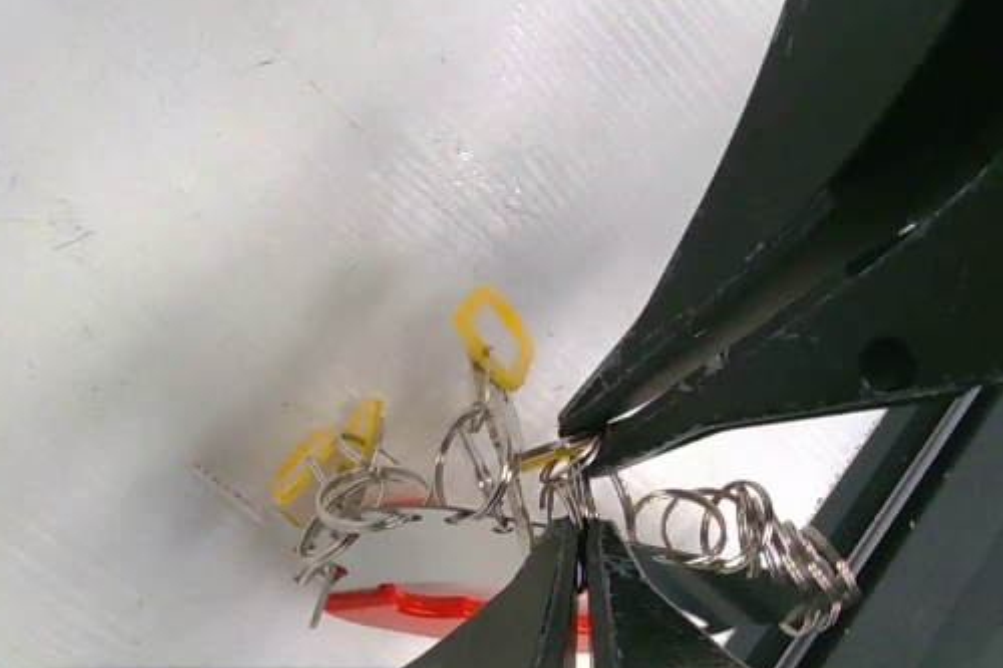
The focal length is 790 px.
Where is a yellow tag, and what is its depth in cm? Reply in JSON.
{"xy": [508, 374], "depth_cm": 23.3}
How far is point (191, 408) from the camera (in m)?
0.205
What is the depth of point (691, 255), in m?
0.118
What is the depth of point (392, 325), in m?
0.223
